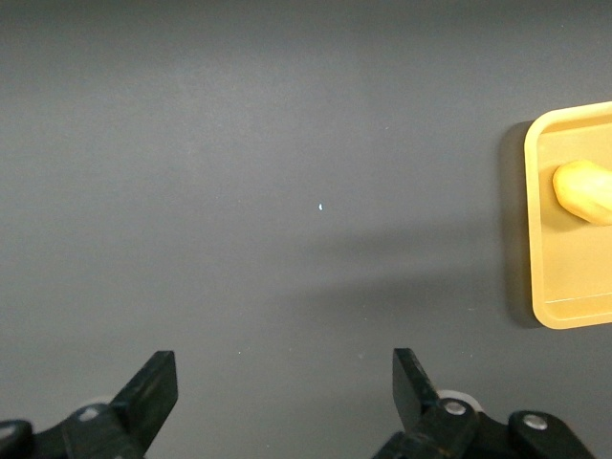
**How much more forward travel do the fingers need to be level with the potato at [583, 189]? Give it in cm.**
The potato at [583, 189] is 24.6 cm ahead.

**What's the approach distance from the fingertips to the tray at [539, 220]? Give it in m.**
Estimated 0.273 m.

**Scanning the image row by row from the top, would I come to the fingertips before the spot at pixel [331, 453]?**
Yes.

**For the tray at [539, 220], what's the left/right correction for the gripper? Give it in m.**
Probably 0.280 m right.

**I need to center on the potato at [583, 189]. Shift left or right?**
It's right for the potato at [583, 189].

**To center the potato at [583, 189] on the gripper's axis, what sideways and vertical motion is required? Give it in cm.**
It's 31.0 cm right and 8.9 cm up.

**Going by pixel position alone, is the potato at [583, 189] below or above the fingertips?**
In the picture, the potato at [583, 189] is above the fingertips.

